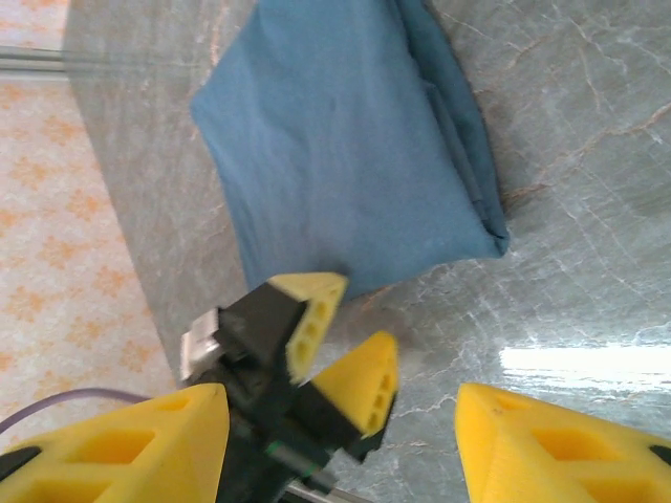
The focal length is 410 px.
Which is nearer to us in this shot, pixel column 314, row 351 or the folded shirt located at column 336, row 137?
Pixel column 314, row 351.
In this photo, does pixel column 428, row 362 lie less than 15 inches from the point the shot was taken from? Return a boolean.
True
When you look at this photo, can you tell me which of the two, pixel column 550, row 316 or pixel column 609, row 96, is positioned farther away from the camera that took it?
Pixel column 550, row 316.
For this image, determine the depth of pixel column 58, row 439. Say it as you would aloud.
Three inches.
Looking at this photo, what's the depth of pixel column 41, row 312? Say it as you would aloud.
Twenty-six inches.
Work out how far pixel column 448, row 463 is from the camera's viewpoint. Say it as you would aloud.
Eleven inches.
